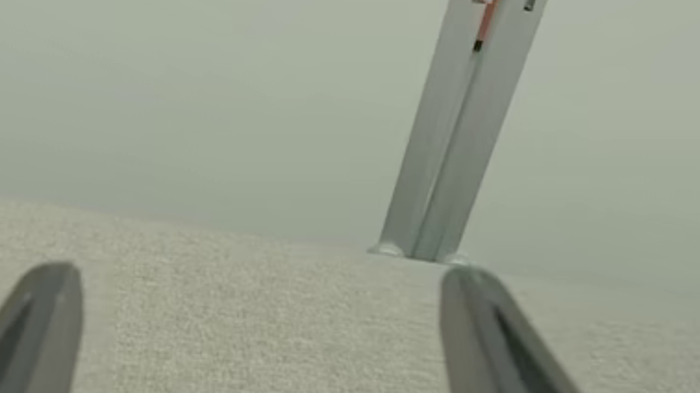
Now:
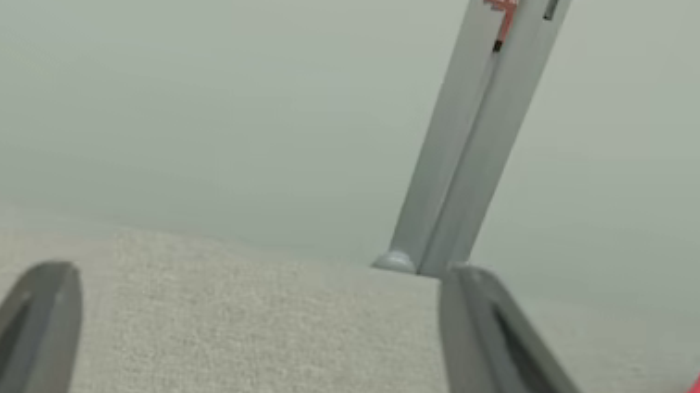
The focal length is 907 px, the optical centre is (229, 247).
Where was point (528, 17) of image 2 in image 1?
[509, 7]
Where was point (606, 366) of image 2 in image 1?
[589, 336]
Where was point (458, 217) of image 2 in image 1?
[446, 207]
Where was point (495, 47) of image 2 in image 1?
[478, 36]
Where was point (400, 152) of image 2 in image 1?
[388, 145]
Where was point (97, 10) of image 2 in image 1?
[86, 11]
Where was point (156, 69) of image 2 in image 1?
[146, 68]
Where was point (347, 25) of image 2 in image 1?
[331, 20]
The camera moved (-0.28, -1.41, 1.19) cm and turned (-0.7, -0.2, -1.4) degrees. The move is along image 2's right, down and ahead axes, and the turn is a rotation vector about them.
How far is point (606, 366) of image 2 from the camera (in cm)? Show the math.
Match in image 1: (589, 336)
Lens distortion: small
Without the rotation = (589, 336) rotated by (0.7, 0.2, 1.4) degrees = (590, 334)
Parallax in y = 334 − 366 = -32 px
Pixels from centre = 334 − 247 = 87 px
Depth = (focal length × move down − pixels from centre × move ahead) ÷ parallax = (907 × (-1.41) − 87 × 1.19) ÷ (-32) = (-1278.87 − 103.53) ÷ (-32) = -1382.4 ÷ (-32) = 43.2 cm
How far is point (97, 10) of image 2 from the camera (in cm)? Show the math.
Match in image 1: (86, 11)
Lens distortion: small
Without the rotation = (86, 11) rotated by (0.7, 0.2, 1.4) degrees = (95, -4)
Parallax in y = -4 − 10 = -14 px
Pixels from centre = -4 − 247 = -251 px
Depth = (focal length × move down − pixels from centre × move ahead) ÷ parallax = (907 × (-1.41) − (-251) × 1.19) ÷ (-14) = (-1278.87 − (-298.69)) ÷ (-14) = -980.18 ÷ (-14) = 70.0 cm
